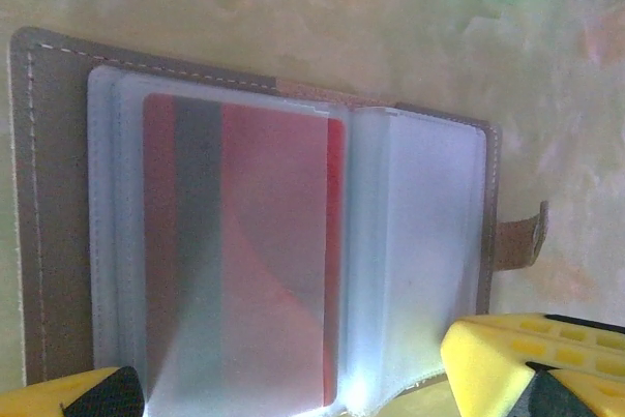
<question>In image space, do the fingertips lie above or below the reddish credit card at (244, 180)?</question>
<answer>below</answer>
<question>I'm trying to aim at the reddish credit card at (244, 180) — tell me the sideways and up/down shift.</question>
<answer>2.4 centimetres left and 3.5 centimetres up</answer>
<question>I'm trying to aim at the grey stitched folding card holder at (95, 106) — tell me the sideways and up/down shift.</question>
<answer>5.2 centimetres left and 5.5 centimetres up</answer>
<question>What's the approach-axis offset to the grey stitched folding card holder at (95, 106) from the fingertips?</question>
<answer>about 1.9 centimetres</answer>
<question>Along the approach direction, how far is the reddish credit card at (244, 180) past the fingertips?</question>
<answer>about 2.9 centimetres</answer>
